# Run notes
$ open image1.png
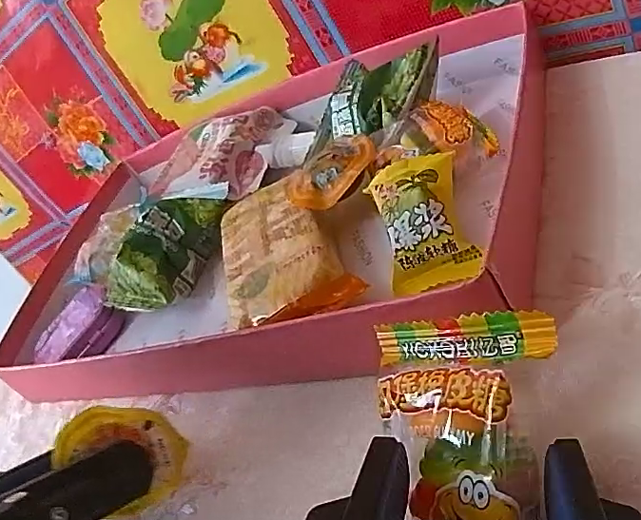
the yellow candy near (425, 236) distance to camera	17.5 cm.
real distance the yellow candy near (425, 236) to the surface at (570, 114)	9.2 cm.
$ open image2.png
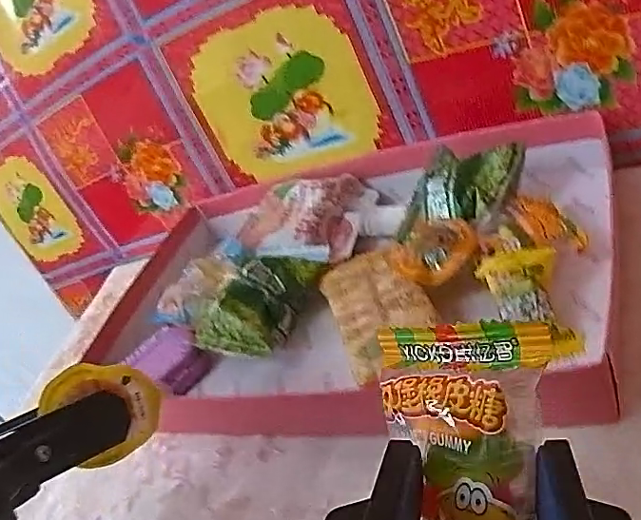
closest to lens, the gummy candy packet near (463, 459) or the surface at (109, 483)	The gummy candy packet near (463, 459).
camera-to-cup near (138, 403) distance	19.8 cm.
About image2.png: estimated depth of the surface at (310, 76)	32.6 cm.
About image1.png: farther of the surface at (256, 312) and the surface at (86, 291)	The surface at (86, 291).
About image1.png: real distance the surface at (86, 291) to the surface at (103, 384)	8.0 cm.
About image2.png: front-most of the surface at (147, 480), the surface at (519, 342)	The surface at (519, 342).
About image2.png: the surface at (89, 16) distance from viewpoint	34.7 cm.
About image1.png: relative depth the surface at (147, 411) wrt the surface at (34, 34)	-15.3 cm.
